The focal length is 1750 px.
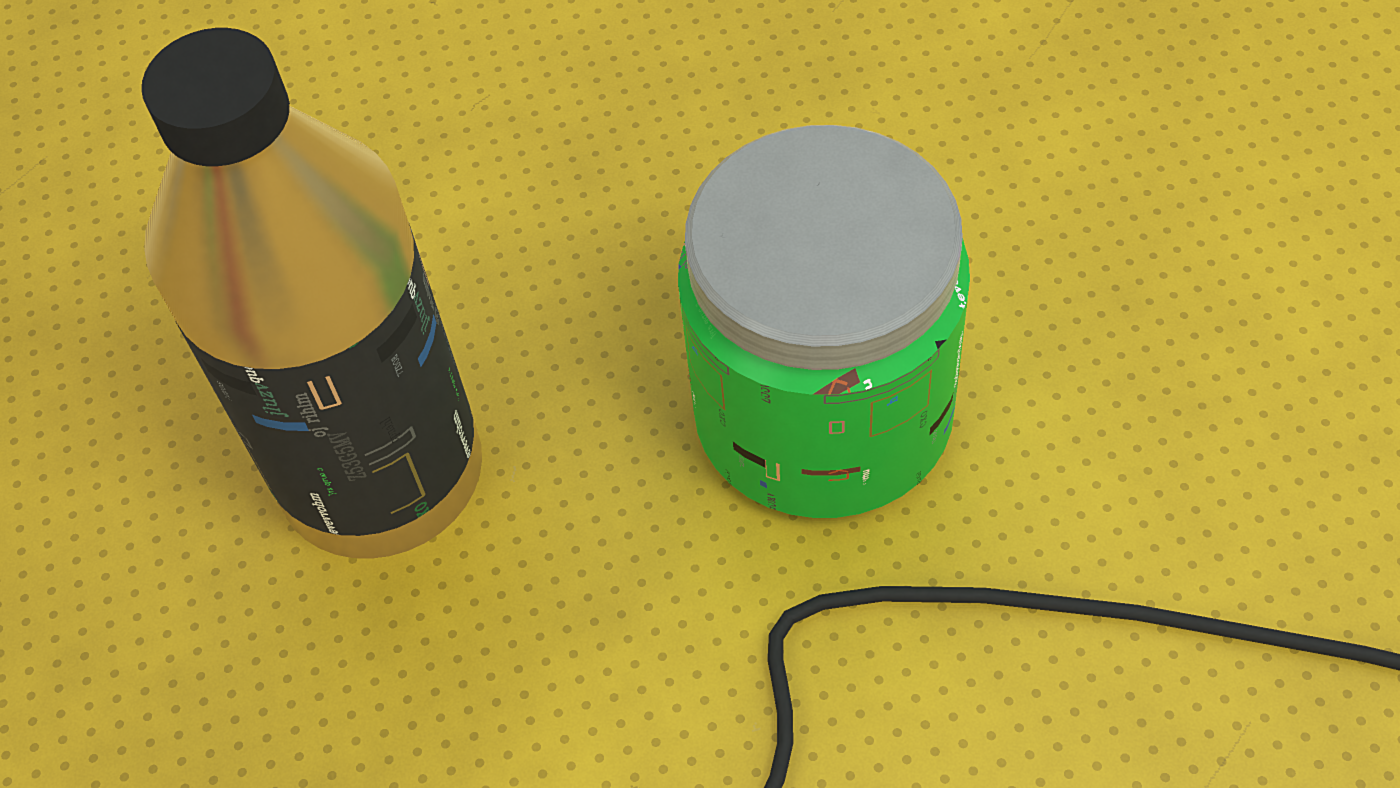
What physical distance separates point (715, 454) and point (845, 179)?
0.315 ft

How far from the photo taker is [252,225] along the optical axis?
0.406m

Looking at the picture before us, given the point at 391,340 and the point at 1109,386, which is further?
the point at 1109,386

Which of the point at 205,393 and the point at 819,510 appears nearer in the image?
the point at 819,510

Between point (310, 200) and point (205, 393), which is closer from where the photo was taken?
point (310, 200)

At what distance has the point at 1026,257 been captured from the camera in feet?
1.858

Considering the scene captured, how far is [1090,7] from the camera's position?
622mm

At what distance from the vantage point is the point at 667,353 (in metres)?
0.555

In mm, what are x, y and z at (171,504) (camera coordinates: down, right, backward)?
(34, -162, -537)

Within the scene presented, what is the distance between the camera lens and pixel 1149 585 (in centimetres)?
50.3

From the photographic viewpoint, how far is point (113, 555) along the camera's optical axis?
529mm

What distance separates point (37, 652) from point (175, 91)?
205 millimetres

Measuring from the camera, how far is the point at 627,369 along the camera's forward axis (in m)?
0.553

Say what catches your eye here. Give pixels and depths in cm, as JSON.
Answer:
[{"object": "jar", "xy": [824, 318], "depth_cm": 44.4}]

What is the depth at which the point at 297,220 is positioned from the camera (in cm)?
41.0

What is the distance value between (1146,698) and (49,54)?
44.6 cm

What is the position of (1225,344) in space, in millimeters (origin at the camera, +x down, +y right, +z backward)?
(-15, 163, -544)

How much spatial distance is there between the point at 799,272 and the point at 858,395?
0.118 feet
